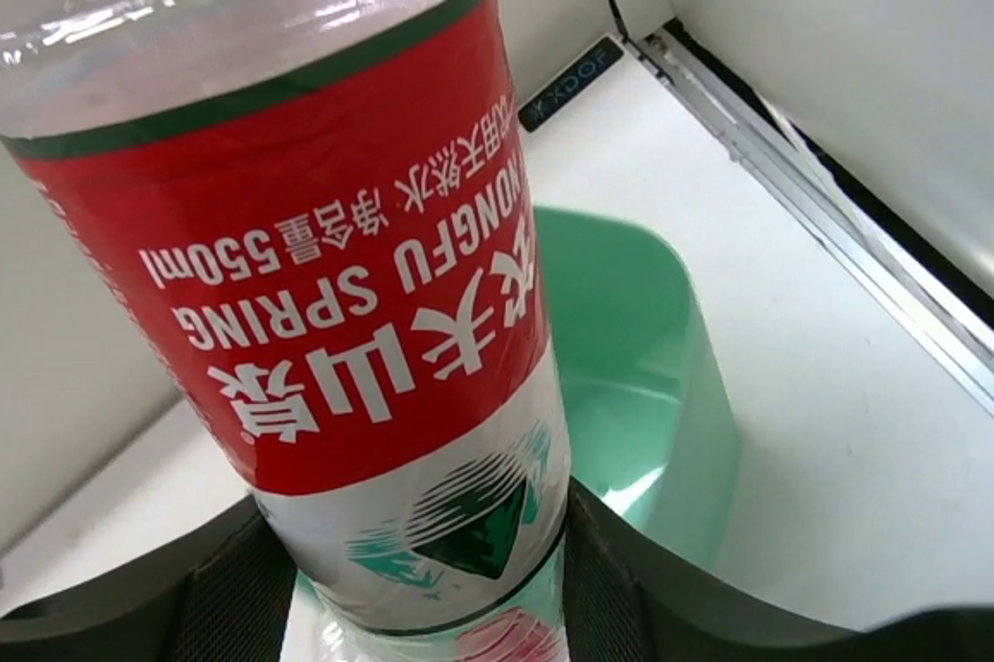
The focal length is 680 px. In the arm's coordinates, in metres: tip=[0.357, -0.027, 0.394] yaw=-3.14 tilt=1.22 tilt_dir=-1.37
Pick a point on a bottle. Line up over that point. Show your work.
Bottle: at (282, 172)
Spot straight below the gripper: (429, 491)
Gap right in the image: about 0.031 m, ignoring height (the point only appears left of the landing spot because of the viewpoint)
Gap up in the image: about 0.018 m
Image right, in the arm's axes = (cos(yaw), sin(yaw)) = (cos(-3.14), sin(-3.14)) = (-1.000, -0.002)
Image up, in the arm's axes = (-sin(yaw), cos(yaw)) = (0.002, -1.000)
Move = gap right * image right + gap up * image up = 0.031 * (-1.000, -0.002) + 0.018 * (0.002, -1.000) = (-0.031, -0.018) m
Goal = tip + move = (0.357, -0.027) + (-0.031, -0.018) = (0.326, -0.045) m
Distance to move = sqrt((-0.031)^2 + (-0.018)^2) = 0.036 m
Lined up already (within 0.02 m)? 0.036 >= 0.02, so no
